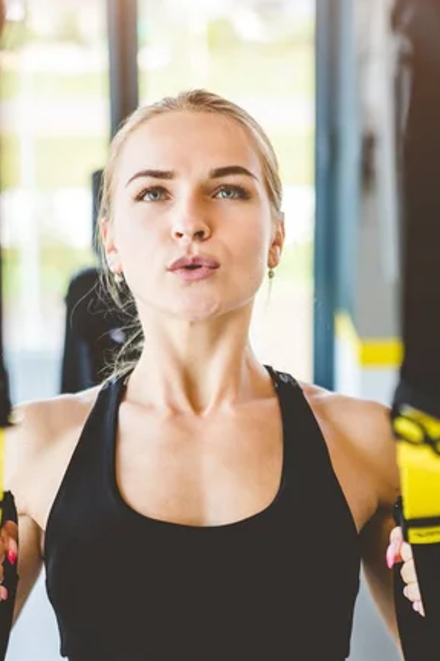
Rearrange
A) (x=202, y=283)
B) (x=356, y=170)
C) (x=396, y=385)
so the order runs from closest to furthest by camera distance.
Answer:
(x=396, y=385)
(x=202, y=283)
(x=356, y=170)

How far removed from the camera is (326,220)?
4.14m

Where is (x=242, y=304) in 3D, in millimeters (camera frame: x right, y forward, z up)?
(17, 793, 20)

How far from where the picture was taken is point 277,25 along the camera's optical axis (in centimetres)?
389

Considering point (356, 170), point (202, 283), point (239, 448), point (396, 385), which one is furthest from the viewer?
point (356, 170)

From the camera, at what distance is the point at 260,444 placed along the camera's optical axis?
2.88 feet

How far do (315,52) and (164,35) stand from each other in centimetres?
60

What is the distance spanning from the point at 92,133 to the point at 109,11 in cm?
46

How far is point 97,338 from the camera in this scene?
1529 millimetres

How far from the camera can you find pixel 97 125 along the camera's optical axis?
3.83 metres

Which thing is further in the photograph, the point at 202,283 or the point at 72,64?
the point at 72,64

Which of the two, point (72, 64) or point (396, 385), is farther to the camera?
point (72, 64)

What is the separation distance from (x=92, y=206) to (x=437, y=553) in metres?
0.95

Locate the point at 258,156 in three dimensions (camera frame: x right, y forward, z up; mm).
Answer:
(33, 857, 148)

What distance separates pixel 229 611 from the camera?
79 cm

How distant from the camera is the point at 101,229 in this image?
0.96 m

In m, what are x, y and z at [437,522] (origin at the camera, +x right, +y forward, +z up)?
(0.14, 0.63, -0.12)

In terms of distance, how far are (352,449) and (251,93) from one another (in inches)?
126

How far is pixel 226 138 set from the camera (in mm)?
827

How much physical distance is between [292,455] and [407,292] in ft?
1.27

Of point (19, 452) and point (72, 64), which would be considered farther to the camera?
point (72, 64)

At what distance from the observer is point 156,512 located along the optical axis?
2.72ft

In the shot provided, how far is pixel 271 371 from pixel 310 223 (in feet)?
10.5
